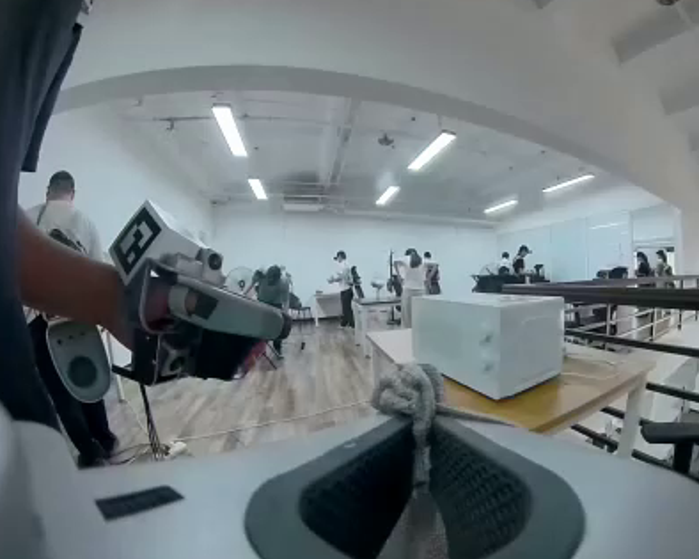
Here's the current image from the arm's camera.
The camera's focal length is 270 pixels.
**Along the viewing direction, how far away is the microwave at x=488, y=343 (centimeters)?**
The estimated depth of the microwave at x=488, y=343 from the camera is 58.9 centimeters.

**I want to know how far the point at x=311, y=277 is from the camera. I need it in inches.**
Along the camera's viewing axis, the point at x=311, y=277 is 234.6 inches out.

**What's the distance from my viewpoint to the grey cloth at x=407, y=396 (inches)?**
Seen from the camera, the grey cloth at x=407, y=396 lies at a depth of 4.1 inches.

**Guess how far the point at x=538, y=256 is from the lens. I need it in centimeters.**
Measured from the camera, the point at x=538, y=256 is 468.9 centimeters away.

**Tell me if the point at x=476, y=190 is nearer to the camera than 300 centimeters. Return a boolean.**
False

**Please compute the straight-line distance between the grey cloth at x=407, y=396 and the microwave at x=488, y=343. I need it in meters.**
Measured point to point, the grey cloth at x=407, y=396 and the microwave at x=488, y=343 are 0.589 meters apart.

